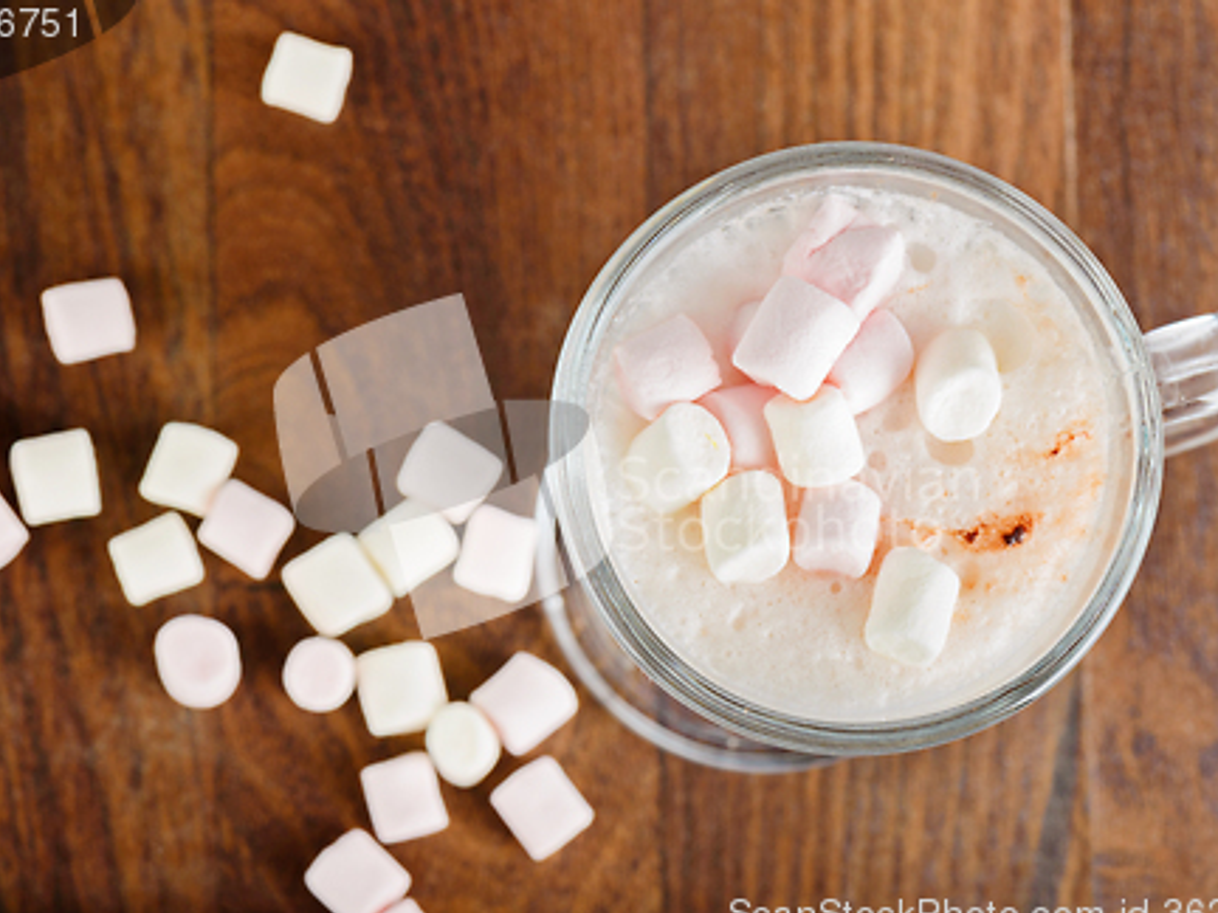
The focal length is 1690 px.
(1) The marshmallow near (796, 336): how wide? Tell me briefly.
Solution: Somewhere near 1.2 cm.
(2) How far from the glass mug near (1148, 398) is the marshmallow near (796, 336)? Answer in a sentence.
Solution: That's roughly 5.5 cm.
